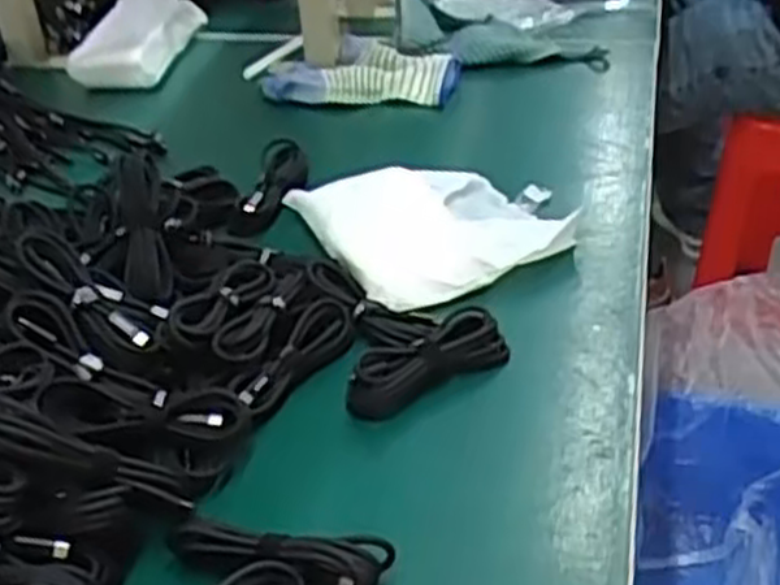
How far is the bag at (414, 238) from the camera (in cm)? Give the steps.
Endpoints: (283, 199), (579, 214)
Real size ≈ 22.5 cm
Size in the image = √((579 - 283)² + (214 - 199)²) = 296 px
Focal length ≈ 1040 px
Depth = focal length × real size / size in the image = 1040 × 22.5 / 296 = 79.1 cm
